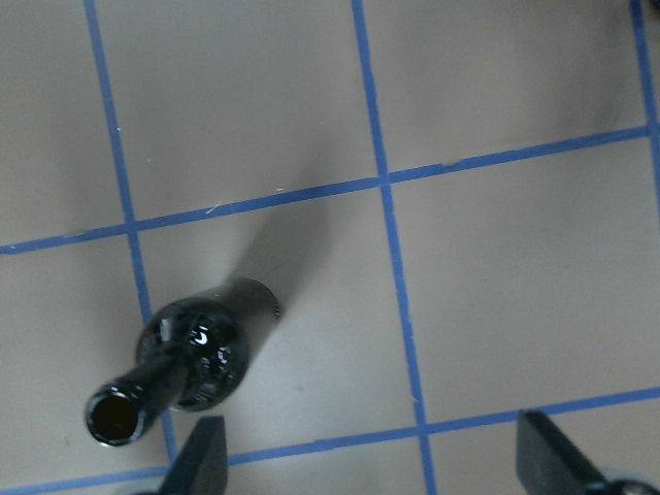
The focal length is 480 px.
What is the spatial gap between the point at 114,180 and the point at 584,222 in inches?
17.16

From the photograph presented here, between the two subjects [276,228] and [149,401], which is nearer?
[149,401]

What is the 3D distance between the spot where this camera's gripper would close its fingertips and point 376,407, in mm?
308

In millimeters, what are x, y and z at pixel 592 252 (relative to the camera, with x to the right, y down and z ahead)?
(234, 7, 434)

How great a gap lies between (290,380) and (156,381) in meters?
0.235

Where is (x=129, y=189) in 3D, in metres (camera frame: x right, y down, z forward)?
(-0.195, -0.052, 0.448)

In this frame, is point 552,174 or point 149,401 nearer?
point 149,401

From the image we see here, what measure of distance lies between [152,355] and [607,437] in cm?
41.7

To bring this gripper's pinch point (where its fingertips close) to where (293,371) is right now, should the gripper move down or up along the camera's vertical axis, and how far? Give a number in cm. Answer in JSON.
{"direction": "down", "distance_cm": 6.1}

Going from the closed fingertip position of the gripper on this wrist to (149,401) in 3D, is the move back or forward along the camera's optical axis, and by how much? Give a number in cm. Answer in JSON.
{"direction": "forward", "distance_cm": 5.4}

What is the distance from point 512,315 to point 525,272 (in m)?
0.041

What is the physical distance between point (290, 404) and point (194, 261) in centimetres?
16.4

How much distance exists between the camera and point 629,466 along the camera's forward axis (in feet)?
1.460

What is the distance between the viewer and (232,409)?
0.457 m

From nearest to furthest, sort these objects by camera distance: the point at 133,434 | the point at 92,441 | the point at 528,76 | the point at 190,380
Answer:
1. the point at 133,434
2. the point at 190,380
3. the point at 528,76
4. the point at 92,441

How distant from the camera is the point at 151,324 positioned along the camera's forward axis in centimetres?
29.8

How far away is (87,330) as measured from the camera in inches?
18.02

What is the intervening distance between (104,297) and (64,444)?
0.154 m

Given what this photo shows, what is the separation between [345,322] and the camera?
1.467 ft

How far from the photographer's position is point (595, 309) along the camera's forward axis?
0.437 meters

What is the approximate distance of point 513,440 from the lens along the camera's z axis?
0.448m

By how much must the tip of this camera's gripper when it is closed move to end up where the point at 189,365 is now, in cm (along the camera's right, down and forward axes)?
(-9.3, 0.8, 10.6)

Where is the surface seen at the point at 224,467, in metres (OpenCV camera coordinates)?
(-0.034, 0.068, 0.145)

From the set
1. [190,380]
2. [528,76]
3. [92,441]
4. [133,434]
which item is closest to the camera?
[133,434]

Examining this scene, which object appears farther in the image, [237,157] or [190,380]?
[237,157]

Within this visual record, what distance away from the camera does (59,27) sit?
0.442 m

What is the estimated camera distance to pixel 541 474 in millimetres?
128
